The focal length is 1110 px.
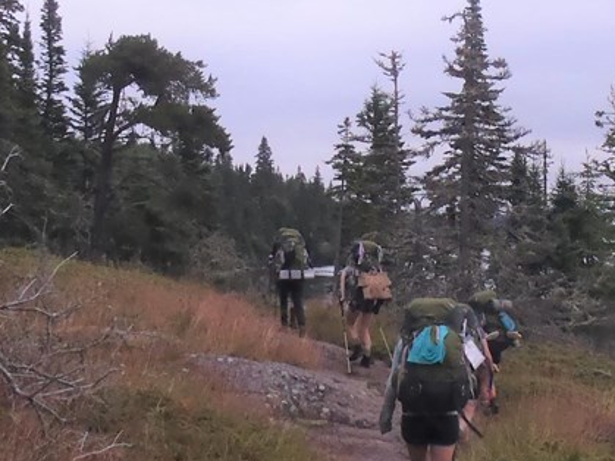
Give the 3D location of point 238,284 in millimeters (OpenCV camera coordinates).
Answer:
(-1736, 1414, 29850)

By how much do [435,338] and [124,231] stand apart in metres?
33.6

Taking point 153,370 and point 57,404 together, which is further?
point 153,370

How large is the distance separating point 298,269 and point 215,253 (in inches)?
626

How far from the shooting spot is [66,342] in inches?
306

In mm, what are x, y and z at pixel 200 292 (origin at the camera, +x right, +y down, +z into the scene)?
(-1507, 910, 16566)

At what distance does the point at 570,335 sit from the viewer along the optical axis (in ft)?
100

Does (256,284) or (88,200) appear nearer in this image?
(256,284)

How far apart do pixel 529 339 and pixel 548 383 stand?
11133 millimetres

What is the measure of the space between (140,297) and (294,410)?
3811mm

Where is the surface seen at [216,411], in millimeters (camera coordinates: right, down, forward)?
(-636, 1312, 8209)

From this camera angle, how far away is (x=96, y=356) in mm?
8962

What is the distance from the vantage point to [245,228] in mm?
69000

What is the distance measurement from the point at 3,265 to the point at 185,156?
27435mm

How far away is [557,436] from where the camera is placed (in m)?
10.5

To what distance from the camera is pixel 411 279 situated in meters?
27.5

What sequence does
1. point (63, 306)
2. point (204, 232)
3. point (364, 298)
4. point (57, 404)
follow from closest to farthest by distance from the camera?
point (57, 404)
point (63, 306)
point (364, 298)
point (204, 232)

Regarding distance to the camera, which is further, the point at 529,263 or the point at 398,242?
the point at 529,263

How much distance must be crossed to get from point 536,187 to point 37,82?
1993 cm

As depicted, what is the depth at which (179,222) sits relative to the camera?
38.7 m

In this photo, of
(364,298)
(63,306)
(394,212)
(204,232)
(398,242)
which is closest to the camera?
(63,306)

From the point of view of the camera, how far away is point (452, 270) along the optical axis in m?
27.1

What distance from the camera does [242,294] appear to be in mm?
20755
